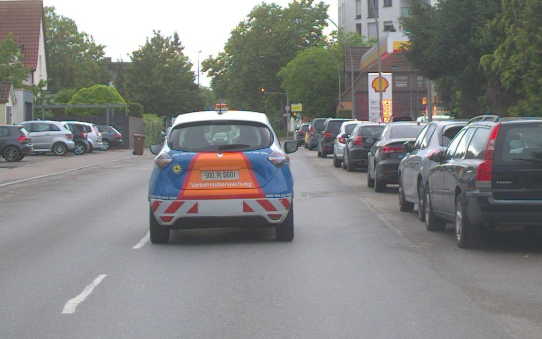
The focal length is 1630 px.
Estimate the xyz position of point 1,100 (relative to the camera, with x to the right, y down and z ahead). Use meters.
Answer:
(-13.17, -3.37, 79.75)

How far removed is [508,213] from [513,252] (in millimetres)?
478

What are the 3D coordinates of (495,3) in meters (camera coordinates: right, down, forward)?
(6.18, -4.53, 44.56)

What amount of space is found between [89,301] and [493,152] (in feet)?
19.1

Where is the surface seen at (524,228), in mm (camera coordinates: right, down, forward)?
(2778, 646, 17809)

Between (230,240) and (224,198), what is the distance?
846 millimetres

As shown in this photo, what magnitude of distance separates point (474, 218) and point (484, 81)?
88.9 ft

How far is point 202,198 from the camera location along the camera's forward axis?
18303mm

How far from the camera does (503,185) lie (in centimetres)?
1744

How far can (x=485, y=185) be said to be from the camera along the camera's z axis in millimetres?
17430

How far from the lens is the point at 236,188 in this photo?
60.2 feet

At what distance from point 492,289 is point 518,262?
2602 millimetres

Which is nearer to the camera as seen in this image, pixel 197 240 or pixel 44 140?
pixel 197 240

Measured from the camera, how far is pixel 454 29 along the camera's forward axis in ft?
147

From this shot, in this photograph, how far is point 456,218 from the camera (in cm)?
2069

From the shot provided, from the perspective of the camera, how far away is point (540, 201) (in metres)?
17.3

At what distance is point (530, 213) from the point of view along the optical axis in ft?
56.9

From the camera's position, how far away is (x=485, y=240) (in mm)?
18056

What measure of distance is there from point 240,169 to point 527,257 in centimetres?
343
